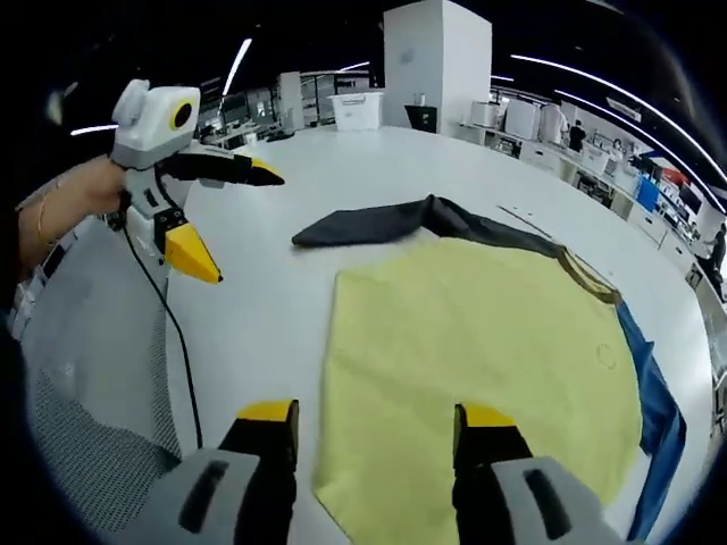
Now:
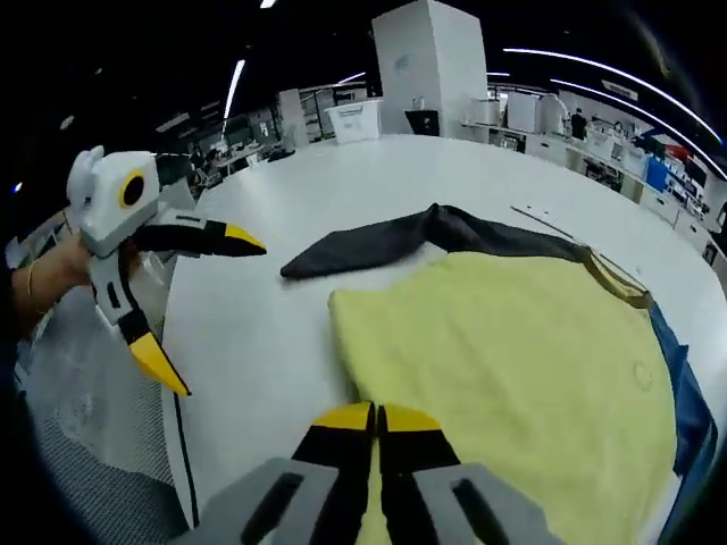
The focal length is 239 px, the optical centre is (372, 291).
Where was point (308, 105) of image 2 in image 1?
[307, 89]
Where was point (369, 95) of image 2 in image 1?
[371, 86]
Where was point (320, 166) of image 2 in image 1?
[320, 150]
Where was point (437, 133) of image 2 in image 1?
[435, 130]
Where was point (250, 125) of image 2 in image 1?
[248, 104]
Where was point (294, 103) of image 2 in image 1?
[294, 86]
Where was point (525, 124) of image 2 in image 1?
[522, 130]
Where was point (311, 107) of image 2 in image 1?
[311, 91]
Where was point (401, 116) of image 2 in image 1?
[401, 109]
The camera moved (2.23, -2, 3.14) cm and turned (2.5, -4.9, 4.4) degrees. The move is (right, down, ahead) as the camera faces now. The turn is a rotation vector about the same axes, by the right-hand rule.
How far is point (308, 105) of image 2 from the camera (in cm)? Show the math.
Same point in image 1: (307, 89)
Lens distortion: too large to triangulate
Depth by eye ≈ 501.2 cm
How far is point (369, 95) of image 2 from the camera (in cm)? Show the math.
Same point in image 1: (371, 86)
Lens distortion: too large to triangulate
Depth by eye ≈ 250.7 cm
